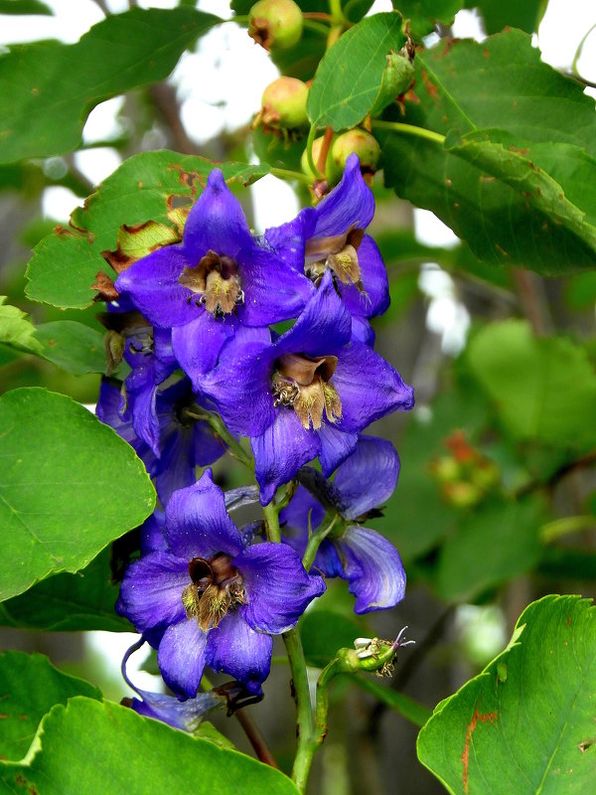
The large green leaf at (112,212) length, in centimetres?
4.3 cm

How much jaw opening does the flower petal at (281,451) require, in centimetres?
0.9 cm

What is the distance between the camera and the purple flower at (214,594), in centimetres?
21.3 cm

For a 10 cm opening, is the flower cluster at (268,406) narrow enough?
Yes

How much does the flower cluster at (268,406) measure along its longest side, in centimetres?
7.8 cm

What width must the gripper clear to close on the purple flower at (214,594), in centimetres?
3.1 cm

